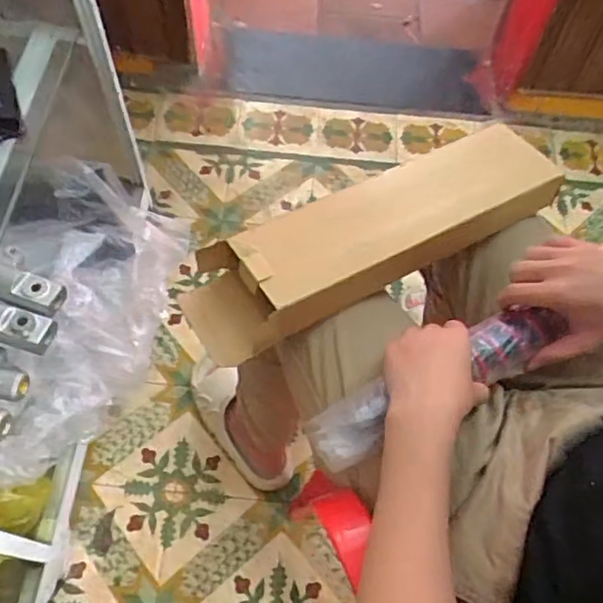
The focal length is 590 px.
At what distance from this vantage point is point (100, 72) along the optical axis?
98.7 cm

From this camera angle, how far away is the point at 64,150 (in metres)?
1.066

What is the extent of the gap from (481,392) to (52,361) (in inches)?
25.60

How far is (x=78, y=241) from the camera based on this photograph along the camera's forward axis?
1027mm

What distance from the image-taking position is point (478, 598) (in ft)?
1.504

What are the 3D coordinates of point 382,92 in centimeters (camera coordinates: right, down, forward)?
(21.5, -55.3, 157.6)

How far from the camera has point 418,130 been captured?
1.452m

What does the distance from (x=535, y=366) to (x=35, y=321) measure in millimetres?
520

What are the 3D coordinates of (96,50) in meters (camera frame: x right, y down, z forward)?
(-0.330, -0.404, 0.957)

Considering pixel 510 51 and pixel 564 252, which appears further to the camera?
pixel 510 51

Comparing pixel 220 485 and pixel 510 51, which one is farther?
pixel 510 51

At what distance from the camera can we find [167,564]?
0.999m

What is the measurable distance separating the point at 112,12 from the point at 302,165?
1.690 ft

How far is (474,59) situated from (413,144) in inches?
15.43

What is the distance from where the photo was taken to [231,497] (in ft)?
3.474

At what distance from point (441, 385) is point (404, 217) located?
0.696 feet

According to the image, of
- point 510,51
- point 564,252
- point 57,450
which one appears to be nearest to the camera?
point 564,252

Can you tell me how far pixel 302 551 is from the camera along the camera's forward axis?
102.0 centimetres

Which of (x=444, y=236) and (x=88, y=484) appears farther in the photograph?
(x=88, y=484)

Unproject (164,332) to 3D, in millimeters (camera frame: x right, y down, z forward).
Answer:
(-276, 62, 1195)

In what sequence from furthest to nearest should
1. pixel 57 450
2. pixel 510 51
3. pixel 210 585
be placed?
pixel 510 51
pixel 210 585
pixel 57 450

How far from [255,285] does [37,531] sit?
2.027 feet

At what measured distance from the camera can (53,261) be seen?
101.4 centimetres
